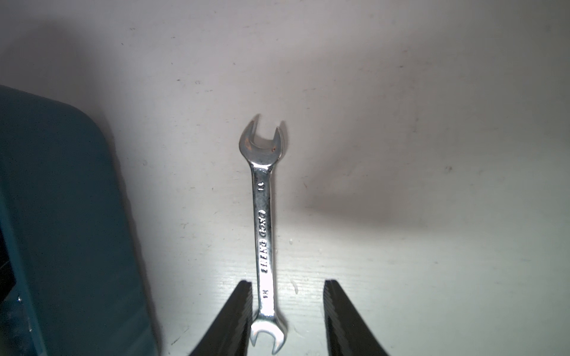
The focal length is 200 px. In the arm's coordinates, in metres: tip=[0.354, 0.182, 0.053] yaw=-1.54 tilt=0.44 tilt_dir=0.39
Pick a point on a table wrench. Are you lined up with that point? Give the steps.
Table wrench: pixel (264, 222)
Going straight down, the gripper lands at: (294, 253)
Gap right in the image ≈ -0.020 m
Gap up in the image ≈ 0.021 m
Image right, in the arm's axes = (cos(yaw), sin(yaw)) = (cos(-1.54), sin(-1.54)) = (0.031, -1.000)
Image up, in the arm's axes = (-sin(yaw), cos(yaw)) = (1.000, 0.031)
Move = gap right × image right + gap up × image up = -0.020 × (0.031, -1.000) + 0.021 × (1.000, 0.031) = (0.020, 0.021) m
Goal = tip + move = (0.354, 0.182) + (0.020, 0.021) = (0.374, 0.203) m
Length of the move = √(0.020² + 0.021²) = 0.029 m
Lined up (within 0.02 m)? 0.029 ≥ 0.02, so no
